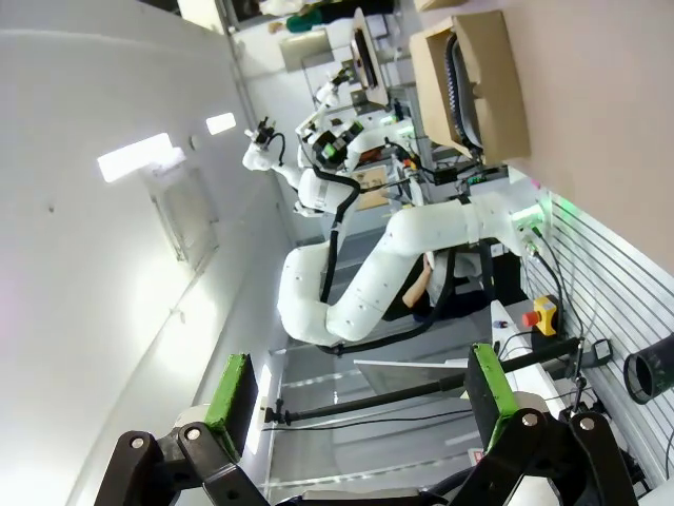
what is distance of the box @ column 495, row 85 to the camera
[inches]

That's 20 inches.

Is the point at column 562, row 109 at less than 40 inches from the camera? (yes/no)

Yes.

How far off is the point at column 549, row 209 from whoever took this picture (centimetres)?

Somewhere near 80 centimetres.

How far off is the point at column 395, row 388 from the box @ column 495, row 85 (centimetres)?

It's about 85 centimetres.

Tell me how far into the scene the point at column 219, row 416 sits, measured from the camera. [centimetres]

That's 12 centimetres.

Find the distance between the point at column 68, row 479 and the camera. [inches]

Its depth is about 48 inches.

